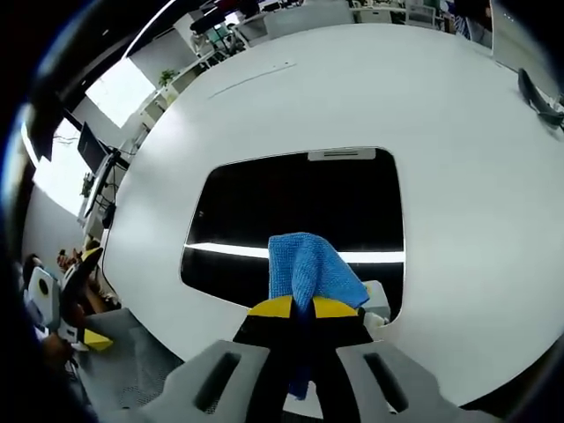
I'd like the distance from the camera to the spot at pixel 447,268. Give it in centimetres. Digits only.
10.3

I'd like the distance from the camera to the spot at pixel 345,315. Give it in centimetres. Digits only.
7.9

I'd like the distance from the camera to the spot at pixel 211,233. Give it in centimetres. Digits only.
18.7

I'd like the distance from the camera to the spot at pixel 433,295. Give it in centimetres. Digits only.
10.0

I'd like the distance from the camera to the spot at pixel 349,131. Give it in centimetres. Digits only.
18.6

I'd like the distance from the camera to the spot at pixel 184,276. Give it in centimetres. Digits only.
18.0

